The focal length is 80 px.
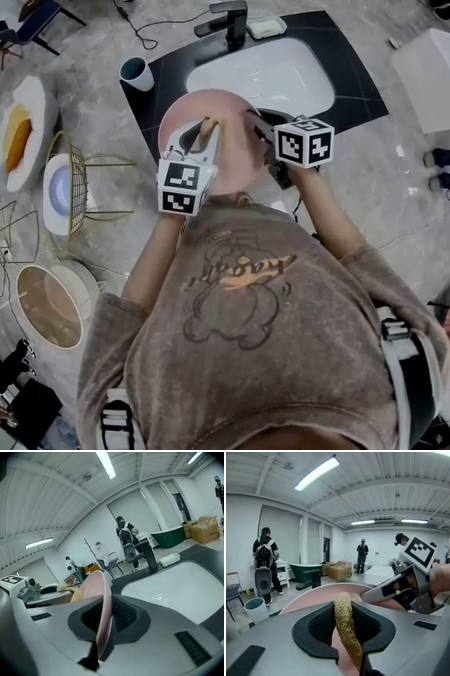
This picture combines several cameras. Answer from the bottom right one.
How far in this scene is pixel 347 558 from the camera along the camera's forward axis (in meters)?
5.41

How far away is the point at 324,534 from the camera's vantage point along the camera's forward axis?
155.76 inches

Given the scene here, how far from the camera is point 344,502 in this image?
2.15 metres

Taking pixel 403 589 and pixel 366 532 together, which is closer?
pixel 403 589

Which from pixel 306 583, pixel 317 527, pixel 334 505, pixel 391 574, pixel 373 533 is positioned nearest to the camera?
pixel 306 583

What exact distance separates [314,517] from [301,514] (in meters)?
0.66

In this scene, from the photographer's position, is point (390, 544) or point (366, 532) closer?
point (390, 544)

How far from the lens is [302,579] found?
245.3 cm

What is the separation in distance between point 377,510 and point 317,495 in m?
2.46

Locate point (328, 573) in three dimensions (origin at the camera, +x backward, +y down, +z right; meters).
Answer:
(-3.072, 0.368, -0.388)

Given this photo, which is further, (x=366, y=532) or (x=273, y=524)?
(x=366, y=532)

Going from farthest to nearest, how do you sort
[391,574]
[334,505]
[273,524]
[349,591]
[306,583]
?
1. [334,505]
2. [273,524]
3. [391,574]
4. [306,583]
5. [349,591]

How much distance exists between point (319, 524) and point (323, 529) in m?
0.33

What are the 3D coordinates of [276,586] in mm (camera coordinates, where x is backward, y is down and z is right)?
(-1494, 529, -1429)

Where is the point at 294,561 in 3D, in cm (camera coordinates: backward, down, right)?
(-276.0, -9.7, -168.3)

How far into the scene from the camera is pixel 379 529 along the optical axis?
3.75 m

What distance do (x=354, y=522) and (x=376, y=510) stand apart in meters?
1.23

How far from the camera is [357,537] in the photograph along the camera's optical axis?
4832mm

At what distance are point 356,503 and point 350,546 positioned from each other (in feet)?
9.89

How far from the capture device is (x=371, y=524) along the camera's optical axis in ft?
12.81

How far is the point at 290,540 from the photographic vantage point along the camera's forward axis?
253.6 cm

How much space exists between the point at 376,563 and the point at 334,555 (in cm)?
261.9

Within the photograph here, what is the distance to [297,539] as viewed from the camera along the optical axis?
2.78 meters
